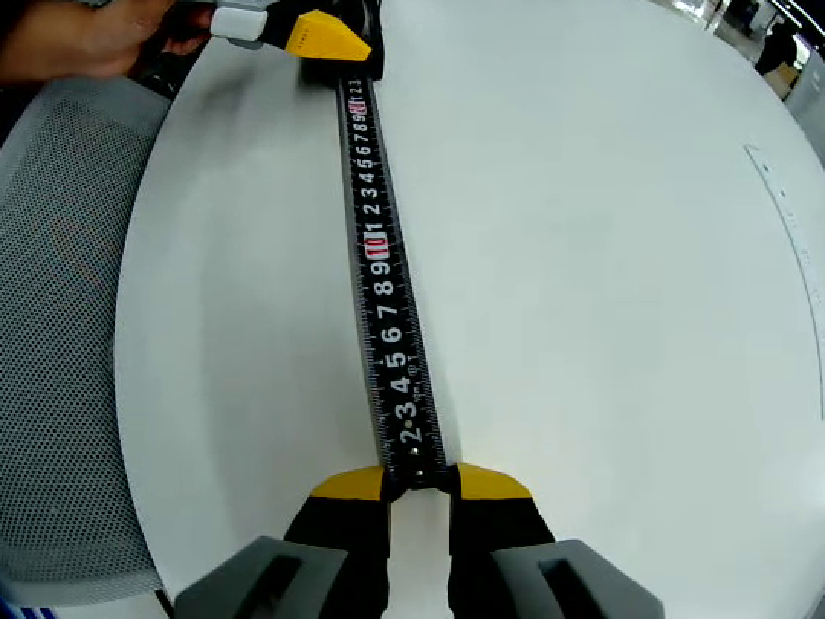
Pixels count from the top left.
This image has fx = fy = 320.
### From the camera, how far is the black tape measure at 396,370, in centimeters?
12 centimeters from the camera.

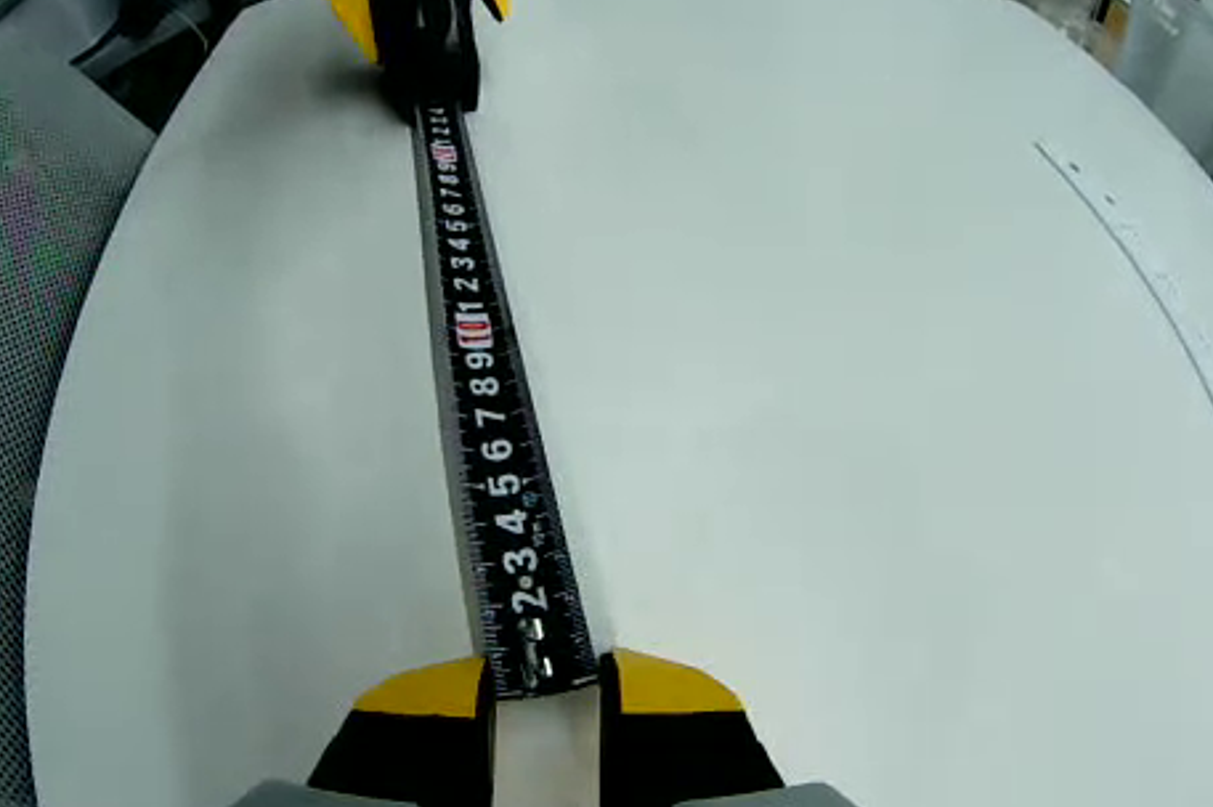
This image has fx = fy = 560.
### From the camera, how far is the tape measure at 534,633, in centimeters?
12 centimeters from the camera.

